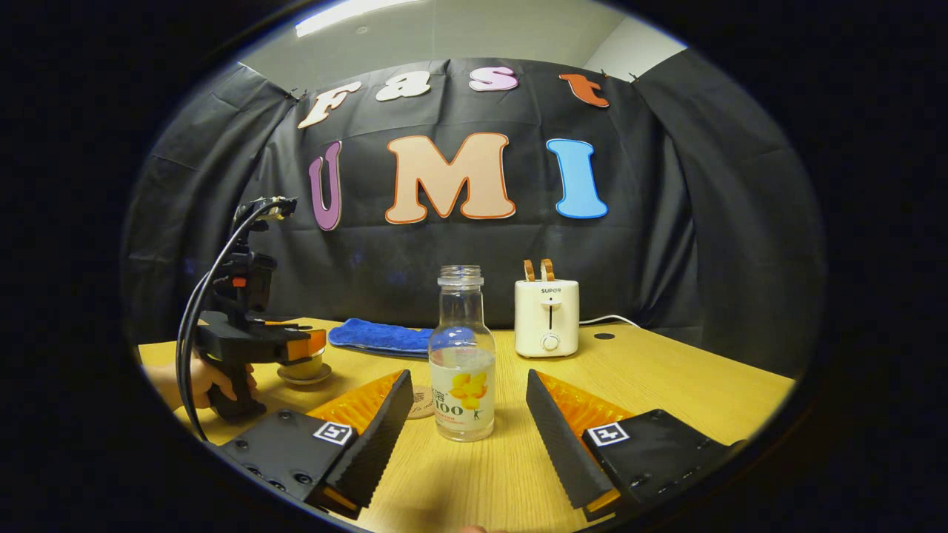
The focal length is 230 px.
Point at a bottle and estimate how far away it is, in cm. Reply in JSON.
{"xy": [462, 349], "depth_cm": 17.2}
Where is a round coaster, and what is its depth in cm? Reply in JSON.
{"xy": [423, 406], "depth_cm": 23.8}
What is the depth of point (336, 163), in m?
0.525
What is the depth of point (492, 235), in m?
0.593
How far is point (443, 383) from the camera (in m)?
0.169
